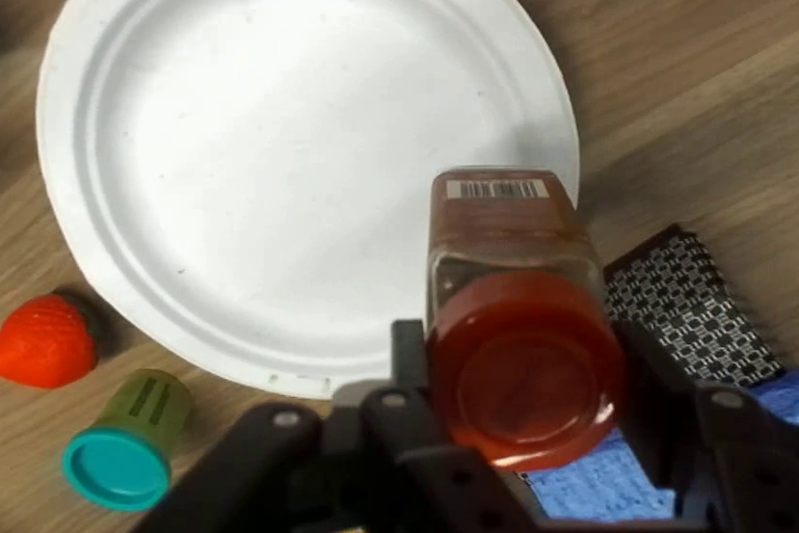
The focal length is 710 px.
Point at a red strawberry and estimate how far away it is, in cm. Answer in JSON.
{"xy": [42, 353], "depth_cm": 31.9}
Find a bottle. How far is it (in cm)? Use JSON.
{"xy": [522, 346], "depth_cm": 14.7}
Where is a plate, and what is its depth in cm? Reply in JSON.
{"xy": [299, 62], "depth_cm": 27.9}
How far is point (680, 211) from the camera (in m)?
0.298
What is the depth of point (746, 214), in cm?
29.6
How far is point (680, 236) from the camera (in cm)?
28.4
